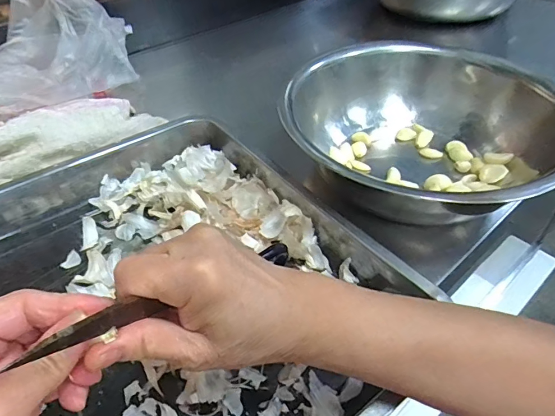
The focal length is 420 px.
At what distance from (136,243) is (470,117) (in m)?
0.42

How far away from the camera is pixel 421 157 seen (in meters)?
0.53

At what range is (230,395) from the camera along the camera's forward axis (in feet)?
1.05

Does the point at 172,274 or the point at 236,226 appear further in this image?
the point at 236,226

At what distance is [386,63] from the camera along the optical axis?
53.2 centimetres

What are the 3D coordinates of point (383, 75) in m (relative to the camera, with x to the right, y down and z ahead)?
(0.137, -0.172, 0.538)

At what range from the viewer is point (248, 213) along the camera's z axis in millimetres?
423

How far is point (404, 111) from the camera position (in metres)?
0.55

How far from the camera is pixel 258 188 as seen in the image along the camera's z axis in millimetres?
454

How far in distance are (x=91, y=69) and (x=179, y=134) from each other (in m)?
0.17

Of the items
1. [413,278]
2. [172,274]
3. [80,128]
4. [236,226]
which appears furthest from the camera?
[80,128]

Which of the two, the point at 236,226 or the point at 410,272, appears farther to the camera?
the point at 236,226

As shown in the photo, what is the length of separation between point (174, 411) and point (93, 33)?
0.48 metres

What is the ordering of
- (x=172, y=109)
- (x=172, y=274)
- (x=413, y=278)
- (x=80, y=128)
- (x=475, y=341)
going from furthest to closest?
(x=172, y=109) → (x=80, y=128) → (x=413, y=278) → (x=475, y=341) → (x=172, y=274)

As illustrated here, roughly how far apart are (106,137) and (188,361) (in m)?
0.38

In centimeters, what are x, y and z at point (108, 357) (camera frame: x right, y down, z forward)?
(-8.1, 7.2, 19.8)

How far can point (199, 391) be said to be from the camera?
32.1 cm

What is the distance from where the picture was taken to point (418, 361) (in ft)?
0.81

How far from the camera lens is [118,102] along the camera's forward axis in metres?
0.55

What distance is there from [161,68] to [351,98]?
752mm

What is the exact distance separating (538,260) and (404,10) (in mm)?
790

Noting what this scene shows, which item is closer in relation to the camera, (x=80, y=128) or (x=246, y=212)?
(x=246, y=212)

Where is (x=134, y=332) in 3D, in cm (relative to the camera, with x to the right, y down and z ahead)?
(-7.2, 6.2, 20.8)
